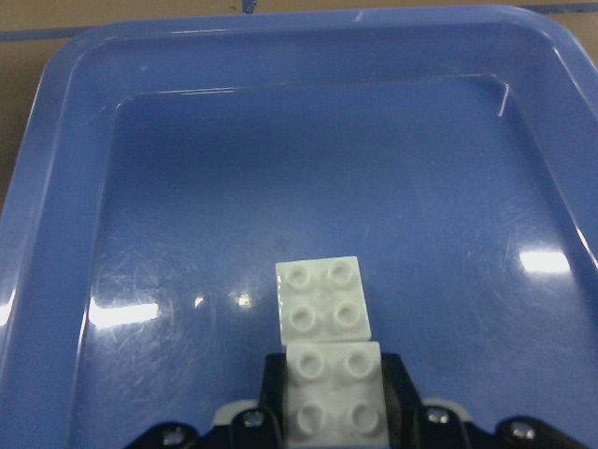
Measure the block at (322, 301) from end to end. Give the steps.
True size ≈ 3.1 cm
Endpoints: (279, 305), (364, 298)
Size in the image = sqrt((364 - 279)^2 + (305 - 298)^2) = 85 px
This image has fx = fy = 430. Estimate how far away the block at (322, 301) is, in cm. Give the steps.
Distance from the camera = focal length * true size / size in the image = 430 * 3.1 / 85 = 15.7 cm
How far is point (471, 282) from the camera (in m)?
0.184
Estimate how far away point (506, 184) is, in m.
0.211
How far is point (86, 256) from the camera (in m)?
0.186
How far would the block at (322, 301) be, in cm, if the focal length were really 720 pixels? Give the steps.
Distance from the camera = focal length * true size / size in the image = 720 * 3.1 / 85 = 26.3 cm
